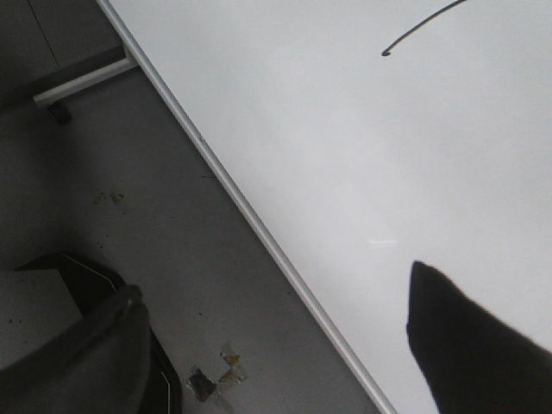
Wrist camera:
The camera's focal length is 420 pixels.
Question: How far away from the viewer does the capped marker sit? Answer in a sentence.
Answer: I can't see the capped marker here.

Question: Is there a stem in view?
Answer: yes

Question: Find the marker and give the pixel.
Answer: I'd need a view that shows the marker, and this one doesn't.

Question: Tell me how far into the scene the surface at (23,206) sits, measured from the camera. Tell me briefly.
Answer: Maybe 1.051 metres.

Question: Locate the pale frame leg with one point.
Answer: (83,83)

